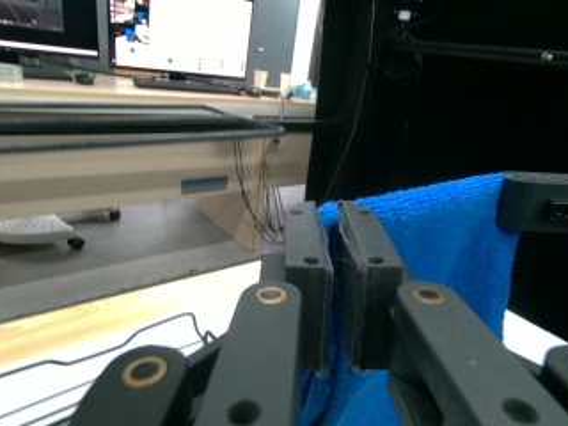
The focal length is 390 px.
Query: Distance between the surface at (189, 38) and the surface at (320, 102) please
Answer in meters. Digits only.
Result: 0.68
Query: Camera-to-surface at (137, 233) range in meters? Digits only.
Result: 1.95
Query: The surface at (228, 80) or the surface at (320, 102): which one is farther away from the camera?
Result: surface at (228, 80)
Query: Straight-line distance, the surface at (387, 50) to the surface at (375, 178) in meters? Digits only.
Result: 0.51
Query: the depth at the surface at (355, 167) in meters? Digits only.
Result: 1.60
